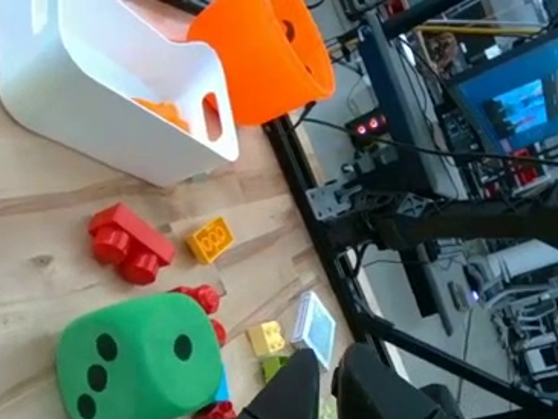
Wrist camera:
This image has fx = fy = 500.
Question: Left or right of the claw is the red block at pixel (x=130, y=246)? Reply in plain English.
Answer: To bring the tool in line with the red block at pixel (x=130, y=246), nudge it left.

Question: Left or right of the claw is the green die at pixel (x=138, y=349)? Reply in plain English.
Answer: To bring the tool in line with the green die at pixel (x=138, y=349), nudge it left.

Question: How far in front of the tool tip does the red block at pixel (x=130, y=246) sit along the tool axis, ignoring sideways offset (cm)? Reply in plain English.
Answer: Moving straight along its axis, the tool tip reaches the level of the red block at pixel (x=130, y=246) after 27.8 cm.

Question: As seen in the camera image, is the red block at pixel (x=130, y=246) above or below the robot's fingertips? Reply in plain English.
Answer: The red block at pixel (x=130, y=246) appears above the robot's fingertips in the camera image.

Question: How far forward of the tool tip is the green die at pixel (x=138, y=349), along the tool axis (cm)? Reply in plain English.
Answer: The along-axis distance from the fingertips to the green die at pixel (x=138, y=349) works out to 16.1 cm.

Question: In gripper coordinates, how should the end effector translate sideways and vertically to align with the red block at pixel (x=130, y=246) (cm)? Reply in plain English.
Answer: The in-plane displacement from the gripper axis to the red block at pixel (x=130, y=246) amounts to 12.8 cm left and 5.3 cm down.

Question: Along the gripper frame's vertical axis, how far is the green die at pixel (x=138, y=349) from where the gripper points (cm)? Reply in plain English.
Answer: The gripper's vertical error to the green die at pixel (x=138, y=349), expressed in its own frame, is 8.1 cm down.

